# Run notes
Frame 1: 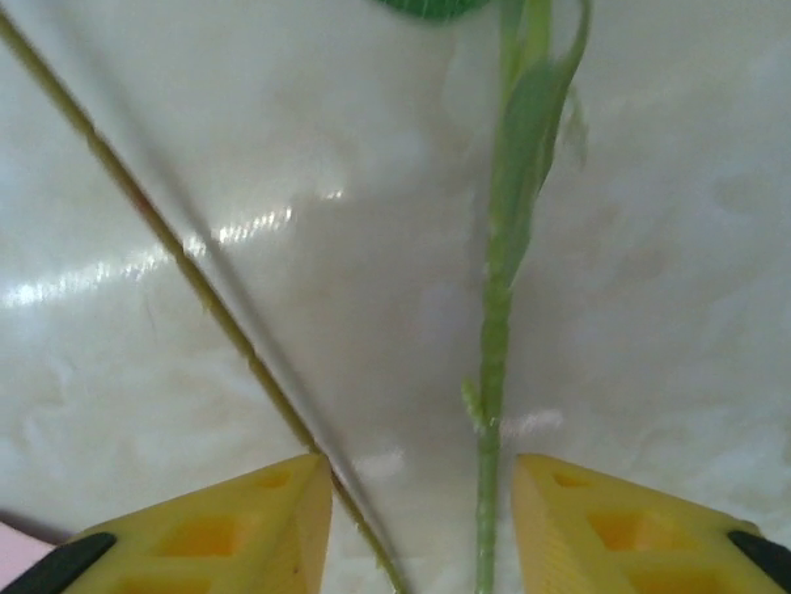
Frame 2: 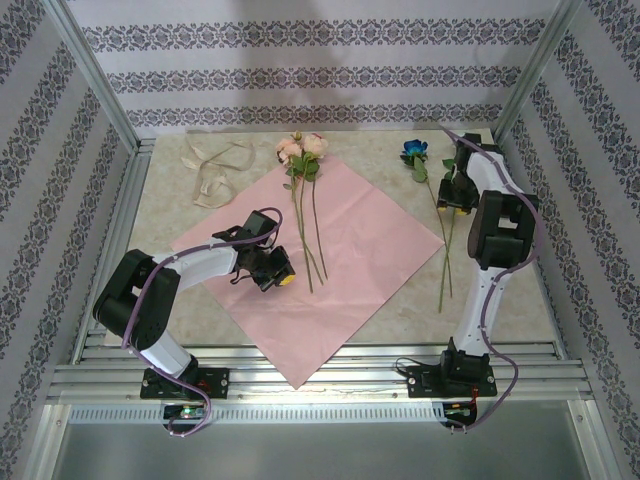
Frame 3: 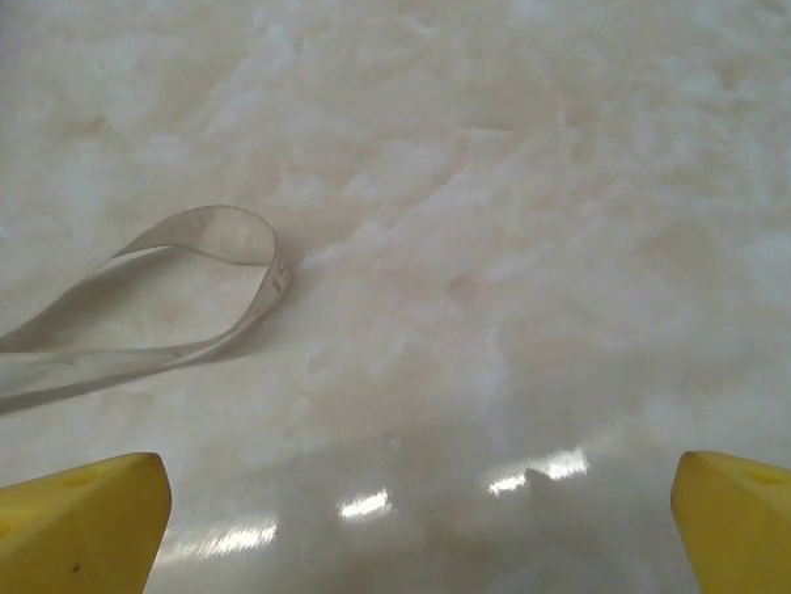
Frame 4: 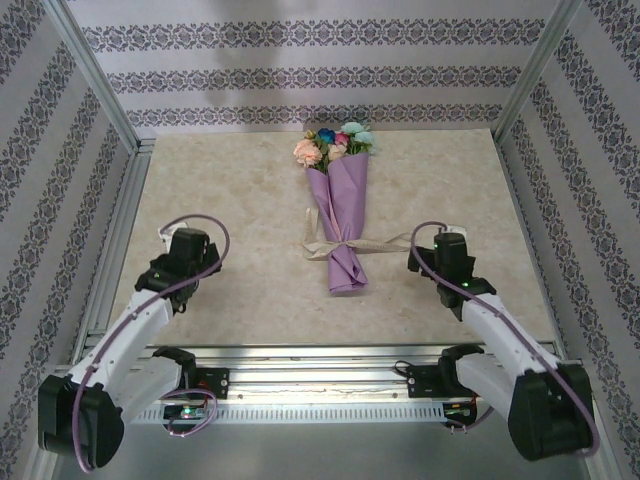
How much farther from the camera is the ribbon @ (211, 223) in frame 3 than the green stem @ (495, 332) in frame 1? 8.4 cm
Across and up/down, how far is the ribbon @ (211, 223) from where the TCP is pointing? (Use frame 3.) Left: 8.0 cm, then up: 0.8 cm
